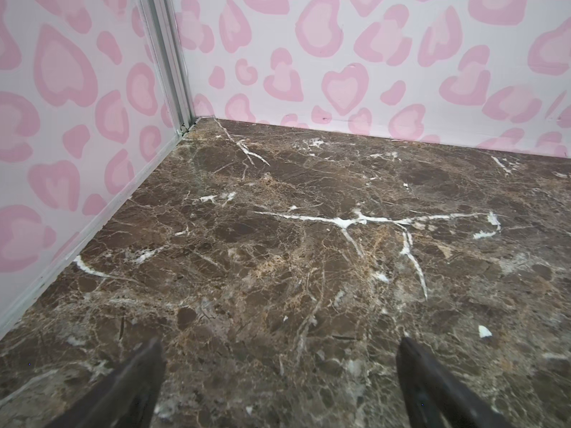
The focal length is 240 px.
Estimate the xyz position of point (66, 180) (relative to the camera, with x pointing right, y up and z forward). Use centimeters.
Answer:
(-26.1, 3.8, 27.7)

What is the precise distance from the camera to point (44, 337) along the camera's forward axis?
0.179 m

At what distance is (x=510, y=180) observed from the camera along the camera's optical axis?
0.334m

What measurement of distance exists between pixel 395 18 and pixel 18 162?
47.4 cm

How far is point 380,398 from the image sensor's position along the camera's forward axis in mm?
164

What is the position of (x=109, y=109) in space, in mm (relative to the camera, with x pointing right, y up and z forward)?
(-240, 132, 319)

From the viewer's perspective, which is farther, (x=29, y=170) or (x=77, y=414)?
(x=29, y=170)

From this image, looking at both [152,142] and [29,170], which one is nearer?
[29,170]

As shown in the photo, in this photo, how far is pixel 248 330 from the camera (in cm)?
19.0

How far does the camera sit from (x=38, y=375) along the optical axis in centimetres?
16.3

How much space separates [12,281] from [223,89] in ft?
1.241

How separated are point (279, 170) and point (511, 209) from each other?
286mm

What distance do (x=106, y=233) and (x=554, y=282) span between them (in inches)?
17.25

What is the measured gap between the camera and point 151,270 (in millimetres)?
221

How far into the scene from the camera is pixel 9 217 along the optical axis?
228 millimetres

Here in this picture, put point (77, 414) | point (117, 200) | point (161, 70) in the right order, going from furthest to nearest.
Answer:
point (161, 70), point (117, 200), point (77, 414)

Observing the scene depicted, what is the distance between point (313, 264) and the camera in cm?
23.4

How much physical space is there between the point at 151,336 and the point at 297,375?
0.114 metres

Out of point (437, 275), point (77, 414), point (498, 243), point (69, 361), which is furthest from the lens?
point (498, 243)

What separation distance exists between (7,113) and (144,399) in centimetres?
29.3

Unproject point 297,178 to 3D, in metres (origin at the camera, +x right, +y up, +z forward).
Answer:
(0.014, 0.044, 0.323)

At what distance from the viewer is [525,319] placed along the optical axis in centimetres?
20.6

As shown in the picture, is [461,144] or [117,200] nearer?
[117,200]
